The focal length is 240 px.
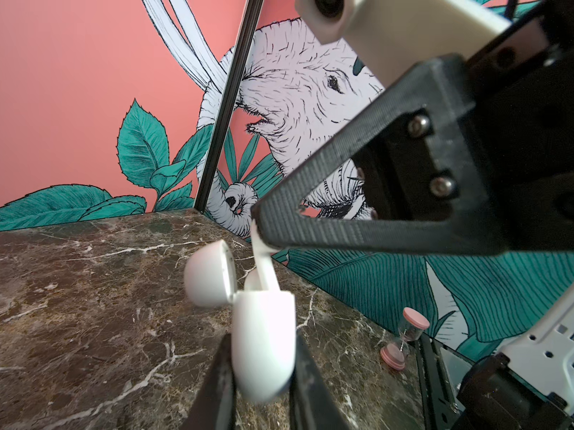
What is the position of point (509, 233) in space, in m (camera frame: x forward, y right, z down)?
(0.085, 0.070, 0.005)

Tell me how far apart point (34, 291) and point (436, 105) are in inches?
18.90

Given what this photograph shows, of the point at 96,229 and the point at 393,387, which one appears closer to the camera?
the point at 393,387

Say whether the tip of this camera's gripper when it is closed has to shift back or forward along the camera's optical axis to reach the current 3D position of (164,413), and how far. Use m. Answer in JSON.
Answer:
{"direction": "forward", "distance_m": 0.162}

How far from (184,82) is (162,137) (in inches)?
6.00

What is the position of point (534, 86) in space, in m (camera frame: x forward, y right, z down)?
(0.075, 0.069, -0.034)

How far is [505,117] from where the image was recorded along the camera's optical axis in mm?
82

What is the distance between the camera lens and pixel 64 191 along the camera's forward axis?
469mm

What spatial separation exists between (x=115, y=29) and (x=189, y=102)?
23.4cm

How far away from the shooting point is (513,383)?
312 millimetres

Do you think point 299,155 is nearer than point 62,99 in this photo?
No

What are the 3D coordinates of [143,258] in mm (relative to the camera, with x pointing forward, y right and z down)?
(462, -291, 83)

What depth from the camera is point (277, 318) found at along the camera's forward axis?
0.073 m

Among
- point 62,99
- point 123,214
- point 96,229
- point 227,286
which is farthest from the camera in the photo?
point 123,214

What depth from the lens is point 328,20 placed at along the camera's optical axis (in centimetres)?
11.8

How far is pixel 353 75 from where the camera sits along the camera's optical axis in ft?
2.100

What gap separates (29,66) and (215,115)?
1.518 feet

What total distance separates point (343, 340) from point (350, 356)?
3.3 cm

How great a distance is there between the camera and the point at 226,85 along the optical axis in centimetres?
76.0

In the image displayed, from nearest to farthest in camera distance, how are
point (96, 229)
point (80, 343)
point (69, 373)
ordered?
point (69, 373) < point (80, 343) < point (96, 229)

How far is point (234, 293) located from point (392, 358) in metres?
0.518

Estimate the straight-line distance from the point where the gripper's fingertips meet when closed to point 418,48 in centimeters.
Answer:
13.4

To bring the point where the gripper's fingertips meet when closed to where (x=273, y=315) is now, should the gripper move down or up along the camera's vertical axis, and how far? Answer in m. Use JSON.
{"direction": "up", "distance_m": 0.020}

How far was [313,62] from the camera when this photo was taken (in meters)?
0.677

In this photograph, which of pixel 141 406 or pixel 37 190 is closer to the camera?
pixel 141 406

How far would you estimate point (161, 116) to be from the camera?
1.980ft

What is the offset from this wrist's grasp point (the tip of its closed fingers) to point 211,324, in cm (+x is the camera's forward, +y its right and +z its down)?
(29.6, -11.5, 12.0)
